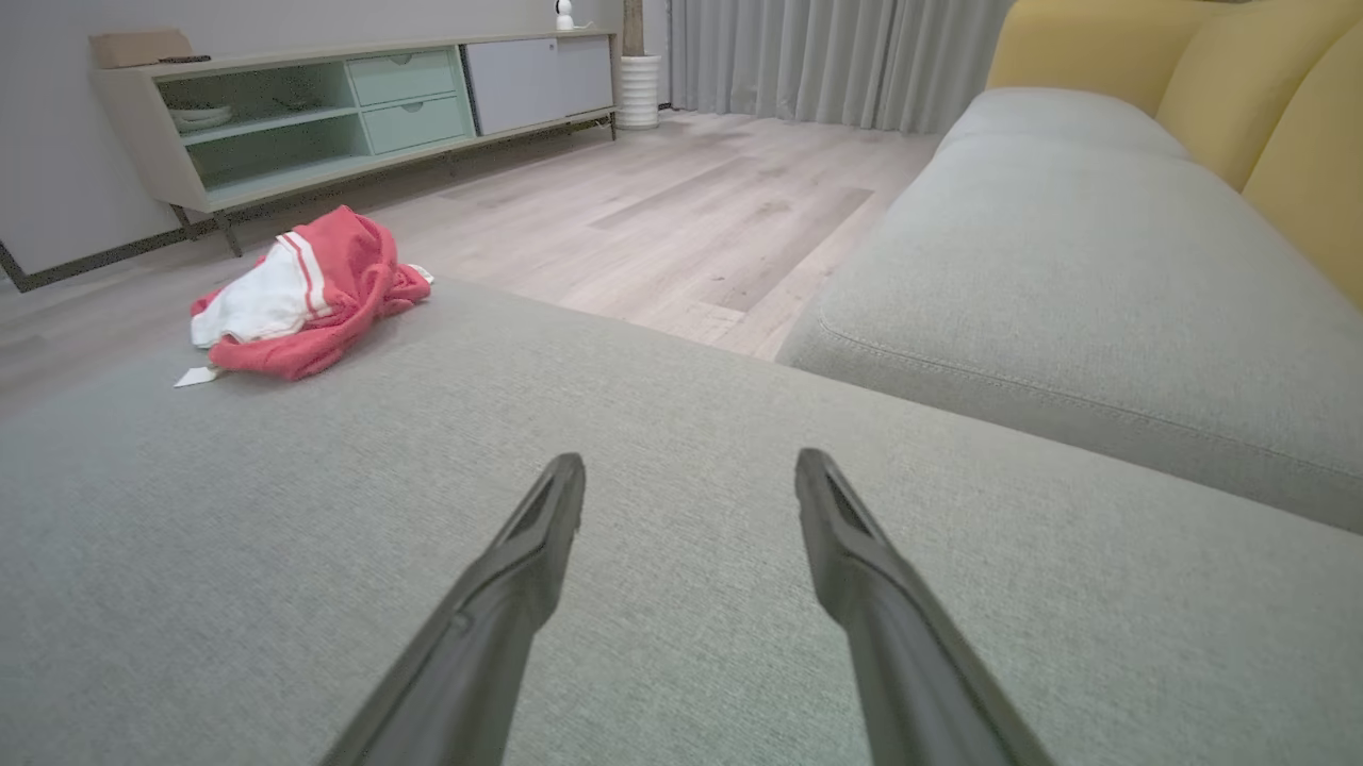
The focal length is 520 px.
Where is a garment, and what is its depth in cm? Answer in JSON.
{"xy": [281, 322], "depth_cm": 36.8}
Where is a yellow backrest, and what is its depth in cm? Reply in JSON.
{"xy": [1242, 86], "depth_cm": 108.2}
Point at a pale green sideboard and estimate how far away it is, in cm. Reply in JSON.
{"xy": [352, 110], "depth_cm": 168.3}
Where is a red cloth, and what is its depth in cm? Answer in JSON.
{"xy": [371, 285], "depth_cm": 38.9}
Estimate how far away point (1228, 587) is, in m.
0.22
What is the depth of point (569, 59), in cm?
235.1
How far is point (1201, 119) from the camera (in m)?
1.28
